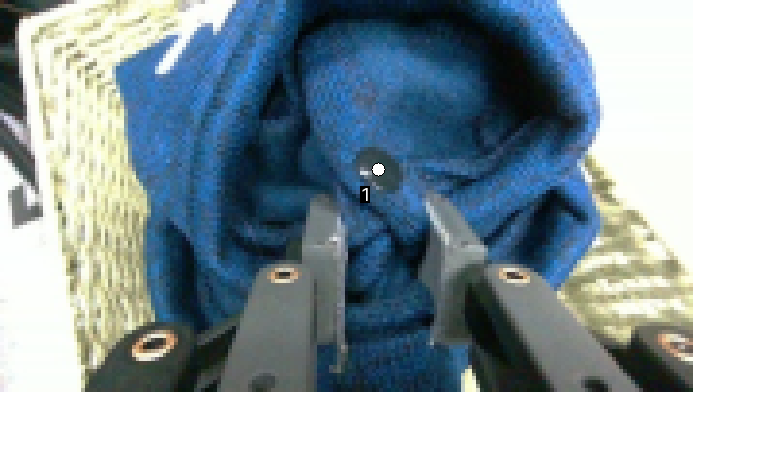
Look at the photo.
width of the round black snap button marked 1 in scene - 0.01 m
